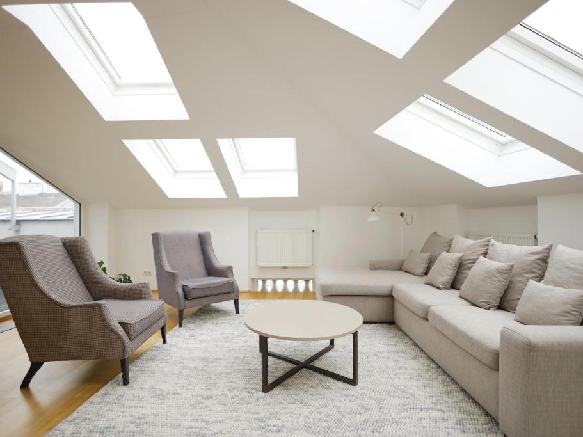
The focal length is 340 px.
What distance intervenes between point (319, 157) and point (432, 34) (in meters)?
2.40

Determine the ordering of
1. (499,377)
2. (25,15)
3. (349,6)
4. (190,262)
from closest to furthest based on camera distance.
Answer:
(499,377), (349,6), (25,15), (190,262)

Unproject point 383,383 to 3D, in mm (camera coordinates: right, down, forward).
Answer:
(623, 1125, 2347)

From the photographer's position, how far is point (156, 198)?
5.20 m

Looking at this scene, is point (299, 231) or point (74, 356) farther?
point (299, 231)

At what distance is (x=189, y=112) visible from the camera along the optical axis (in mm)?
3415

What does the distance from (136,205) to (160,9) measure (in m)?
3.64

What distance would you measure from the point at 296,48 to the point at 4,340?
3.74m

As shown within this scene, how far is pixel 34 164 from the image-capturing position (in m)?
4.42

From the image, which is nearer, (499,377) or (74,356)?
(499,377)

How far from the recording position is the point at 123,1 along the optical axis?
7.65ft

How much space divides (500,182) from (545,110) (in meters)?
1.24

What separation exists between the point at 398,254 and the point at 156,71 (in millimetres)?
4291

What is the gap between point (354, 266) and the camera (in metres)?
5.55

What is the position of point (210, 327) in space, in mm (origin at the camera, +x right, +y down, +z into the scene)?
(-853, 1148, 3616)

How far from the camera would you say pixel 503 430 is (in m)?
1.76

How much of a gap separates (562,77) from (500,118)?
47cm

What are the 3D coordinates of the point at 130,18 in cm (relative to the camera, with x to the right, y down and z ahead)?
(-141, -175, 302)

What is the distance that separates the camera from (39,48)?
2.78 meters

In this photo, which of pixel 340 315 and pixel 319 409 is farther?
pixel 340 315

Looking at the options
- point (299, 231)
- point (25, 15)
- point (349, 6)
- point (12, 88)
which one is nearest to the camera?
point (349, 6)

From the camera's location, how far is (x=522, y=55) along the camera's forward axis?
2358 millimetres

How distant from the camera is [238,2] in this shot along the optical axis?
2221 millimetres
